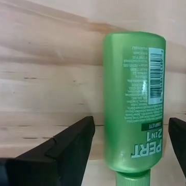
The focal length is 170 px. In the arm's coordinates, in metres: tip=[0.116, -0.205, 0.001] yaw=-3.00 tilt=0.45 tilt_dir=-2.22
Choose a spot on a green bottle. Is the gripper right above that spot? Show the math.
Green bottle: at (135, 103)
Where the gripper would land: (131, 123)
Offset right in the image ≈ -0.004 m
Offset up in the image ≈ 0.015 m
Image right, in the arm's axes = (cos(yaw), sin(yaw)) = (cos(-3.00), sin(-3.00)) = (-0.990, -0.141)
Image up, in the arm's axes = (-sin(yaw), cos(yaw)) = (0.141, -0.990)
Move = offset right × image right + offset up × image up = -0.004 × (-0.990, -0.141) + 0.015 × (0.141, -0.990) = (0.006, -0.014) m
New position = tip + move = (0.116, -0.205) + (0.006, -0.014) = (0.122, -0.219) m
Distance to move = √(0.006² + (-0.014)²) = 0.015 m
Lined up (within 0.02 m)? 0.015 < 0.02, so yes
